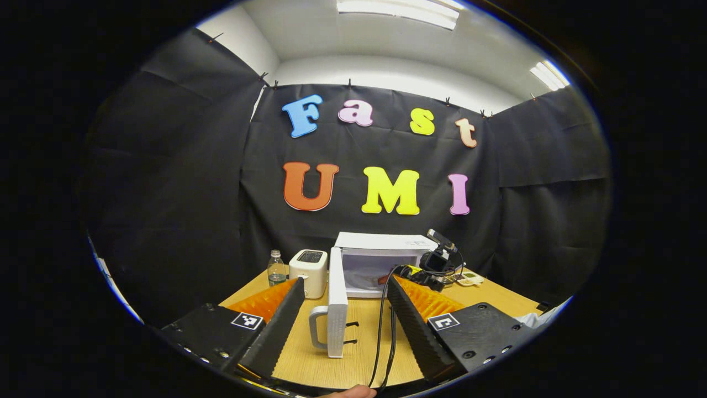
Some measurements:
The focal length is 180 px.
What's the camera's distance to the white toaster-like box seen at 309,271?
approx. 516 mm
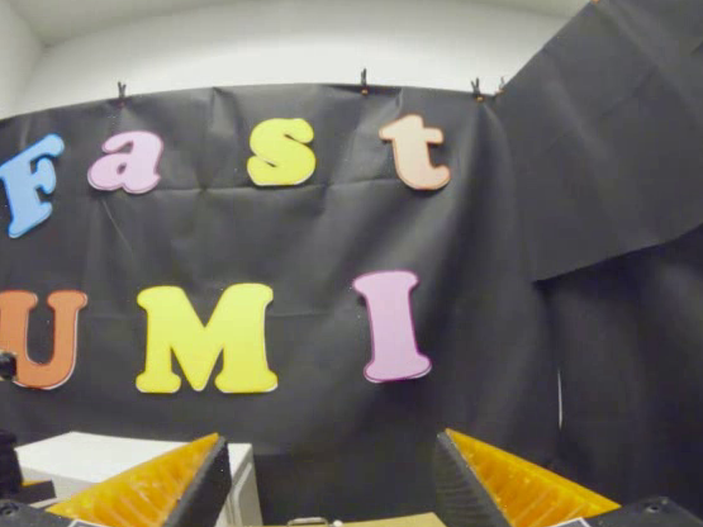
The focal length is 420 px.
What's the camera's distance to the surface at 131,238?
approx. 988 mm
